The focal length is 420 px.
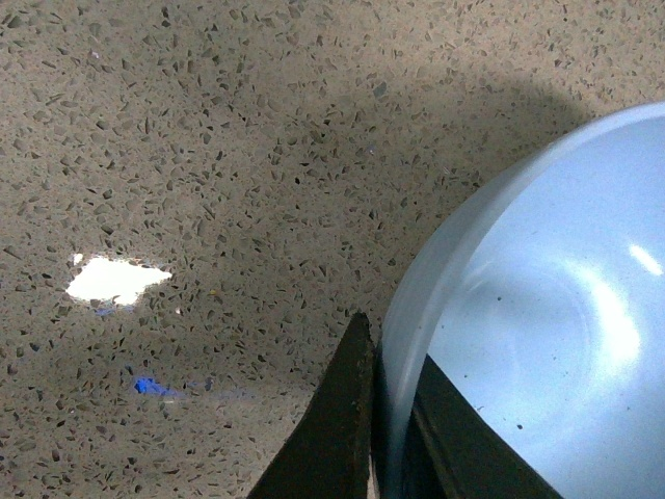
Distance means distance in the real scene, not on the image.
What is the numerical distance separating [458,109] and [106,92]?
0.102m

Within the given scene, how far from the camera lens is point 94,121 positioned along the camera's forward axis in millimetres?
105

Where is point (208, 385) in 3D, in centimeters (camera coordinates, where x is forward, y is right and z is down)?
(11.9, -3.6, 3.7)

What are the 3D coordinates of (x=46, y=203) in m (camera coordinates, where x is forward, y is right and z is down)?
(0.104, -0.072, -0.013)

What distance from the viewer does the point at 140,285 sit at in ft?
0.366

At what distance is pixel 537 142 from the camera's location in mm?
141

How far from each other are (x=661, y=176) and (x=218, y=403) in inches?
5.43

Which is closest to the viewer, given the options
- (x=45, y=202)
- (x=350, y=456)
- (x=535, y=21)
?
(x=350, y=456)

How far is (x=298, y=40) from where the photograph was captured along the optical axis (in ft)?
0.383

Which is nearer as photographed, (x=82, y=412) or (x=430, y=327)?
(x=430, y=327)

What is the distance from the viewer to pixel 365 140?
0.125 m

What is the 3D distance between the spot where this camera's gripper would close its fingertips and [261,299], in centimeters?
3.7

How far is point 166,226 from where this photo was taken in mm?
112

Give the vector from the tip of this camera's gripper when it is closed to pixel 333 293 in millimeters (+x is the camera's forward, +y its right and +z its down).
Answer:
(25, -10, -7)

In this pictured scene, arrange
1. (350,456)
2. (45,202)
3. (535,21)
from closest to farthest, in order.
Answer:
1. (350,456)
2. (45,202)
3. (535,21)

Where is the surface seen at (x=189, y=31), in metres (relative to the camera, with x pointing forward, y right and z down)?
(0.109, -0.038, -0.059)

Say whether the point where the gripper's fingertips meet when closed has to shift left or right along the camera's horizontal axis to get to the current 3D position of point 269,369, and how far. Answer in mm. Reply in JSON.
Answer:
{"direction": "left", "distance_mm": 29}

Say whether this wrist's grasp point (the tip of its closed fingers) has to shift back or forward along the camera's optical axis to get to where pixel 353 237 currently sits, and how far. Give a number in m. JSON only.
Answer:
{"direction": "forward", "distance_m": 0.025}

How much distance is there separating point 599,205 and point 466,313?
0.162 feet

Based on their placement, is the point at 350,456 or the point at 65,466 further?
the point at 65,466

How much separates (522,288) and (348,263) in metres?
0.055

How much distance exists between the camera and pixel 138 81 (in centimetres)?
10.7

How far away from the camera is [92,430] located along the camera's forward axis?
112mm

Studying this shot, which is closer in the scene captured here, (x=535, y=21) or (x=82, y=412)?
(x=82, y=412)

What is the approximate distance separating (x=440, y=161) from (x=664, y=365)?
0.327 ft

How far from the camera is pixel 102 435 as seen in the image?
0.112 metres

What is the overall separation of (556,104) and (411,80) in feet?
0.182
